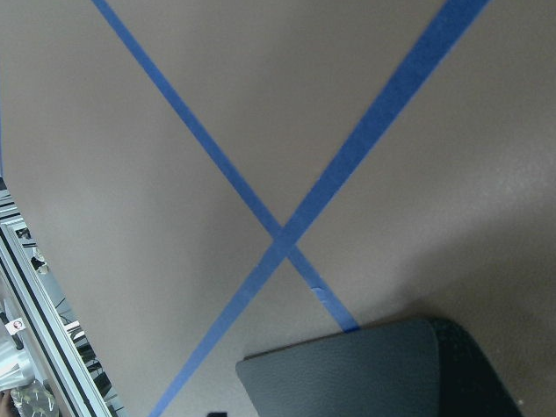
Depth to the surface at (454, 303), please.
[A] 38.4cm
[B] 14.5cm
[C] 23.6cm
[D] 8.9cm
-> B
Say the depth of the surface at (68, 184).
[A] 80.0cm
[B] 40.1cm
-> B
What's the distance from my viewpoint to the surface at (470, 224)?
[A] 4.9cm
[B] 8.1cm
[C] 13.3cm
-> C
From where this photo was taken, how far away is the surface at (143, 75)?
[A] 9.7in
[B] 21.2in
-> A
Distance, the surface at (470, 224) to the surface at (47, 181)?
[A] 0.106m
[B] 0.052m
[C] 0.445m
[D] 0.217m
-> C
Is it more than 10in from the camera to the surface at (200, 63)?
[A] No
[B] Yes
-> A
